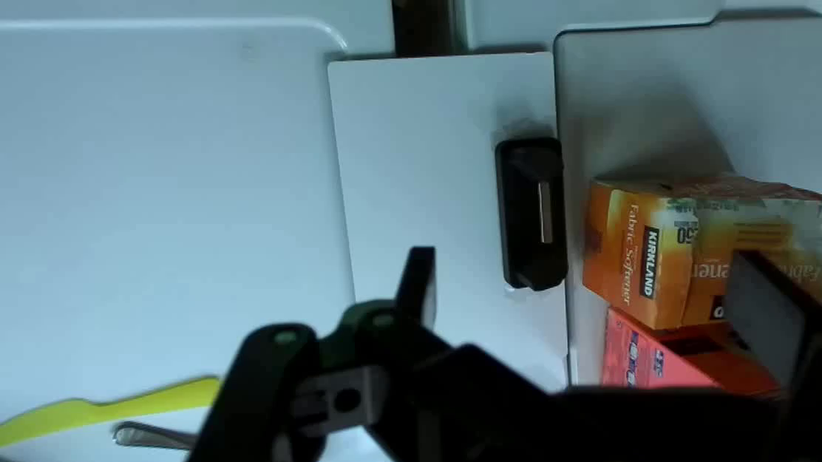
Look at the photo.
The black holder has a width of 6.0cm.
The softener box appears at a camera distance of 44.2cm.
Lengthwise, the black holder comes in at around 13.6cm.
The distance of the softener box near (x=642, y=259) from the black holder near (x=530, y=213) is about 10.8cm.
